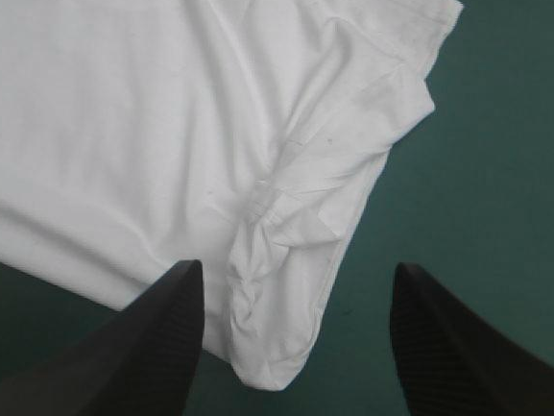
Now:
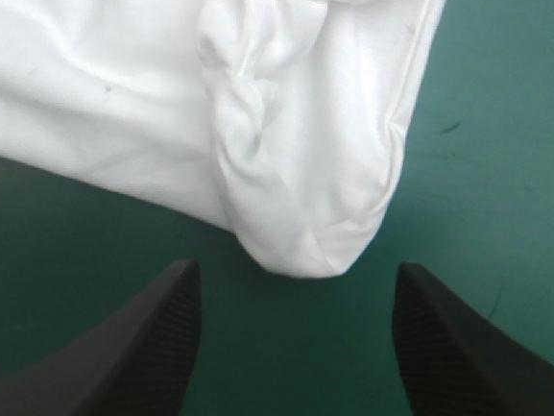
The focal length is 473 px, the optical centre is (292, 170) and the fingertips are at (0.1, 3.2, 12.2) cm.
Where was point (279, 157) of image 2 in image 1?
[257, 321]
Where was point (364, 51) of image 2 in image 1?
[304, 269]
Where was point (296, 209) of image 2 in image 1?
[262, 350]
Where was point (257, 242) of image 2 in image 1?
[240, 366]
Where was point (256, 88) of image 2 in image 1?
[252, 288]
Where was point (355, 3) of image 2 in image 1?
[302, 247]
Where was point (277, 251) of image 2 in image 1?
[249, 372]
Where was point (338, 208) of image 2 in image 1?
[283, 352]
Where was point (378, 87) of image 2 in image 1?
[310, 288]
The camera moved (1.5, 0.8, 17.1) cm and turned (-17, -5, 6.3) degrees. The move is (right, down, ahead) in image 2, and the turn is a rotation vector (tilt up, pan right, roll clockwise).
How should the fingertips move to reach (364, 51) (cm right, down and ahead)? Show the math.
In image 1: (304, 269)
Lens distortion: small
With the camera's turn undone = (304, 269) rotated by (17, 5, -6.3) degrees = (348, 123)
Shift in y = 123 − 51 = 72 px
Pixels from centre = 123 − 170 = -47 px
Depth = (focal length × move down − pixels from centre × move ahead) ÷ shift = (473 × 0.8 − (-47) × 17.1) ÷ 72 = (378.4 − (-803.7)) ÷ 72 = 1182.1 ÷ 72 = 16.4 cm
Right of the camera = (x − centre x) × depth ÷ focal length = (364 − 292) × 16.4 ÷ 473 = 2.5 cm
Down from the camera = (y − centre y) × depth ÷ focal length = (51 − 170) × 16.4 ÷ 473 = -4.1 cm
Offset = (right, down, depth) − fingertips = (2.5, -4.1, 16.4) − (0.1, 3.2, 12.2) = (2.4, -7.3, 4.2) cm
Is that point where the fingertips would close? no
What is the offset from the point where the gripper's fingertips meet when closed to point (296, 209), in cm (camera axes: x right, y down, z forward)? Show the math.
In image 1: (262, 350)
Lens distortion: small
With the camera's turn undone = (262, 350) rotated by (17, 5, -6.3) degrees = (315, 202)
Shift in x = 315 − 296 = 19 px
Pixels from centre = 315 − 292 = 23 px
Depth = (focal length × move right − pixels from centre × move ahead) ÷ shift = (473 × 1.5 − 23 × 17.1) ÷ 19 = (709.5 − 393.3) ÷ 19 = 316.2 ÷ 19 = 16.6 cm
Right of the camera = (x − centre x) × depth ÷ focal length = (296 − 292) × 16.6 ÷ 473 = 0.1 cm
Down from the camera = (y − centre y) × depth ÷ focal length = (209 − 170) × 16.6 ÷ 473 = 1.4 cm
Offset = (right, down, depth) − fingertips = (0.1, 1.4, 16.6) − (0.1, 3.2, 12.2) = (0.0, -1.8, 4.4) cm
Is that point where the fingertips would close? no
